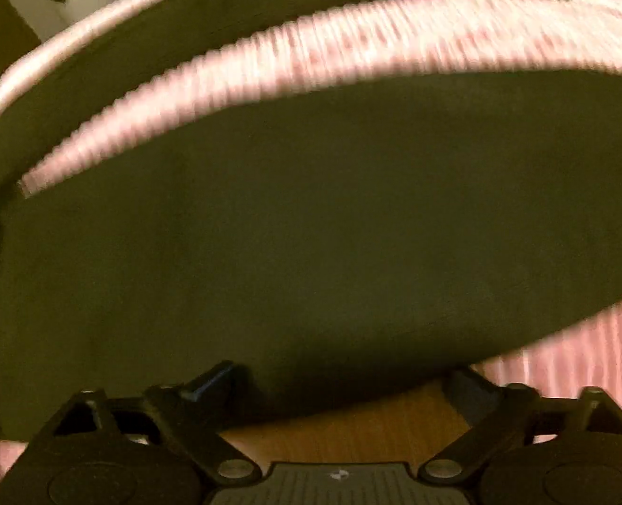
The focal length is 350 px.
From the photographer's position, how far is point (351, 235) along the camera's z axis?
146 millimetres

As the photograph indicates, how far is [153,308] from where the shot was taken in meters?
0.16

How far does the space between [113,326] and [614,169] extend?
11.14 inches

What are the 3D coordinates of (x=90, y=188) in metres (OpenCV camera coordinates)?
(-0.141, -0.043, 0.190)

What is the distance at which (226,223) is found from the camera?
15.8cm

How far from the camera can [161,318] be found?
0.505 ft

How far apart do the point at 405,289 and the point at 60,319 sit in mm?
187

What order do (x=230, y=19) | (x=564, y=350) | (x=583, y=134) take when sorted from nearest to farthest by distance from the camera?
(x=564, y=350) < (x=583, y=134) < (x=230, y=19)

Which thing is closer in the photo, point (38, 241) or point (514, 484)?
point (514, 484)

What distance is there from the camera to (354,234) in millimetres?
146

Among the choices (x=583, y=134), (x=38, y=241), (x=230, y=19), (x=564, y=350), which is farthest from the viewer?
(x=230, y=19)

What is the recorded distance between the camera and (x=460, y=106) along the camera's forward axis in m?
0.16

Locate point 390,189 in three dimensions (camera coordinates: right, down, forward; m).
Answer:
(0.034, -0.028, 0.150)

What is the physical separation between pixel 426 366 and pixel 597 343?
0.286 feet

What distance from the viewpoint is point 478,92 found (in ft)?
0.54

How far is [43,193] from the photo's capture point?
20.4 cm

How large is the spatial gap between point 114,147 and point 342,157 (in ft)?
0.51

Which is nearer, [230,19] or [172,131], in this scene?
[172,131]

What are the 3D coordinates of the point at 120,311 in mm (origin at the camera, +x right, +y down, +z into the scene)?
(-97, 28, 159)

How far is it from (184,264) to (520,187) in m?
0.16

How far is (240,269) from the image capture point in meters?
0.15

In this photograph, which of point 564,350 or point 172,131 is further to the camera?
point 172,131

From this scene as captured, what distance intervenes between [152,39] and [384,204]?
9.77 inches
